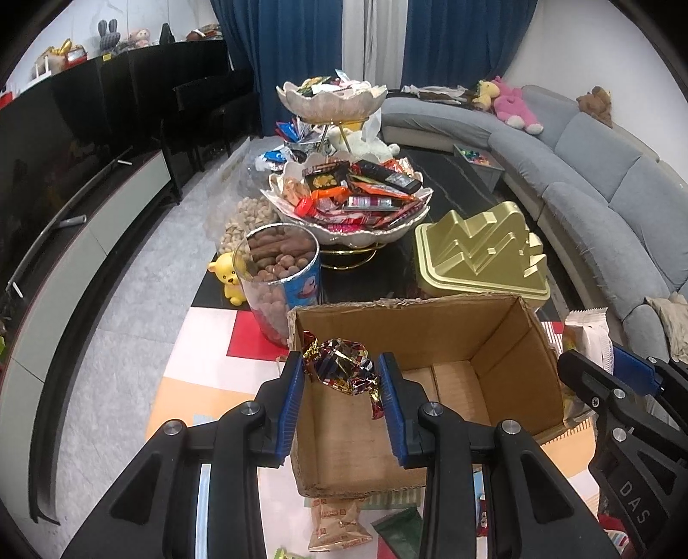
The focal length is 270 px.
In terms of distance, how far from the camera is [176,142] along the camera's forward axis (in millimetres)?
1225

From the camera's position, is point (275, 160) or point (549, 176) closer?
point (275, 160)

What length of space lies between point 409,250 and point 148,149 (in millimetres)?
1629

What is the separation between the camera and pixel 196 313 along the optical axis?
39.2 cm

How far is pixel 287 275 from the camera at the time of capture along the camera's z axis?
1.059ft

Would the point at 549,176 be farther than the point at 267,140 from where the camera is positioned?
No

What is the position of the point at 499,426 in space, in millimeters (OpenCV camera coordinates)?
(50, 43, 65)

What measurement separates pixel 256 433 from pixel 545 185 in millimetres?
1389

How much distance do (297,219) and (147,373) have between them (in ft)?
2.659

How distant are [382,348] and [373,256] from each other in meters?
0.241

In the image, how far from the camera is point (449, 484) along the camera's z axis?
0.048 metres

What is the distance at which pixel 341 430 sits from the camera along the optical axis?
278 mm

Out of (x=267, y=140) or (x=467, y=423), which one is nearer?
(x=467, y=423)

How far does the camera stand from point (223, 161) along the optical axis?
178.3 centimetres

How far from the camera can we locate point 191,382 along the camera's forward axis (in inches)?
12.51

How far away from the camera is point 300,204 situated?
1.243 feet

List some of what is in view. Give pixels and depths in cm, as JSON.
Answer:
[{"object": "colourful patterned mat", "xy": [202, 369], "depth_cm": 33.2}, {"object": "crinkled foil candy", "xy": [339, 369], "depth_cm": 10.8}, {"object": "cardboard box", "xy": [507, 344], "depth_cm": 25.4}]

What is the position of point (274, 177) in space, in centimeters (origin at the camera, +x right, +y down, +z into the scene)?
(-11.4, -19.9, 41.9)
